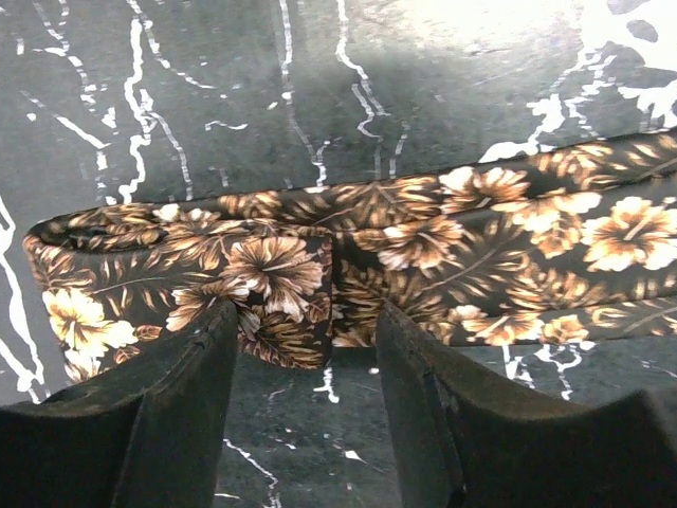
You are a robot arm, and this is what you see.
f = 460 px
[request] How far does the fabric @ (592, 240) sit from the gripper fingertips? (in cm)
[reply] 8.7
